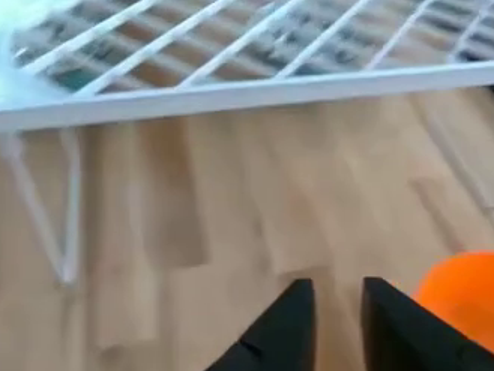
Query: Is the white lattice-patterned tray at [95, 63] on the gripper's line, within 5 cm? (Y/N)
Result: N.
Query: How far does the hand need to go straight ahead to be even with the white lattice-patterned tray at [95, 63] (cm)? Number only.
Result: 17.6
